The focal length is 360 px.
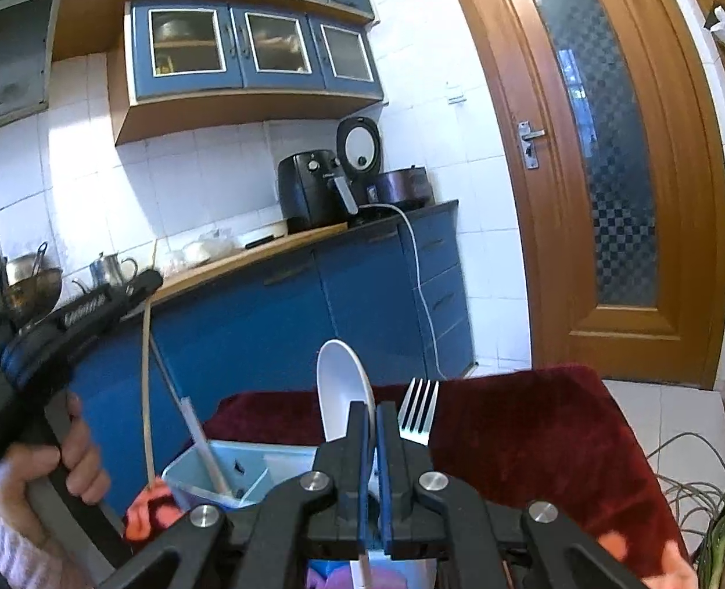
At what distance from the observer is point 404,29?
4.154 ft

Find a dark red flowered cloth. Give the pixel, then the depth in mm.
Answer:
(531,441), 313 mm

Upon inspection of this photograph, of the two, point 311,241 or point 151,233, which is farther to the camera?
point 151,233

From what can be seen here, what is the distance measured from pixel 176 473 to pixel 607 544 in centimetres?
34.5

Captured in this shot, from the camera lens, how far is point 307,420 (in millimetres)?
462

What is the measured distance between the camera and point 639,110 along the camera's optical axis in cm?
81.5

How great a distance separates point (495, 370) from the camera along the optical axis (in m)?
1.583

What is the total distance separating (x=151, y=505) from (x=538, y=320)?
4.677 ft

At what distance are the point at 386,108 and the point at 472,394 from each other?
1.451 m

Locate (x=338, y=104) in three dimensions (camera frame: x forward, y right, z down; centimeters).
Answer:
(139.5, -10.4, -83.2)

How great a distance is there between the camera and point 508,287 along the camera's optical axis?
4.666 feet

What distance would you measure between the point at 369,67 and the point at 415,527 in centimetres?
171.1

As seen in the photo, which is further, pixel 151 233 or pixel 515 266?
pixel 515 266

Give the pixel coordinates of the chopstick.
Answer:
[145, 382]

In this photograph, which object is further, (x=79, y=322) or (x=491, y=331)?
(x=491, y=331)

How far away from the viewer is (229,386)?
2.465 ft

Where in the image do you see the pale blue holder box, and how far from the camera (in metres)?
[228,469], 0.259 metres

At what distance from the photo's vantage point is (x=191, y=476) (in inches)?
9.43

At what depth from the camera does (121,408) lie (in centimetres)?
56.5

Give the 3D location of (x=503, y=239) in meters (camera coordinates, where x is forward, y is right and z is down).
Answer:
(1.367, 0.576, -0.231)
